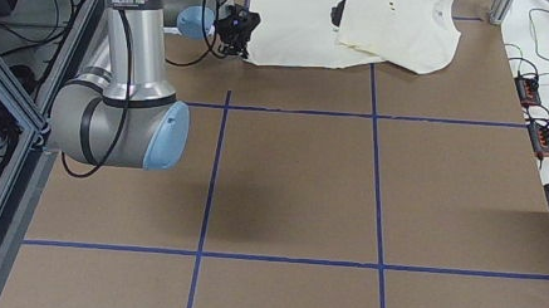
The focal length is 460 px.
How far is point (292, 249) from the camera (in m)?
1.03
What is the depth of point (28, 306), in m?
0.96
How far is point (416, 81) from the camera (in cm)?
131.5
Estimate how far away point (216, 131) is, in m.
1.22
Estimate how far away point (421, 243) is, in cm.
103.9
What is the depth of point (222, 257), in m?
1.02
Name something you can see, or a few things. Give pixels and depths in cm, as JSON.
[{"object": "cream long-sleeve printed shirt", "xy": [312, 13], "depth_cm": 146.7}]
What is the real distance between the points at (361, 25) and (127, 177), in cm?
81.7
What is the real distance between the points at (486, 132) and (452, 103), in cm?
11.7
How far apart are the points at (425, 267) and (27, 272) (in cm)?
86.1
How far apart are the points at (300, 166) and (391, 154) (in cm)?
23.3
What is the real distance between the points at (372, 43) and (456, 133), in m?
0.37
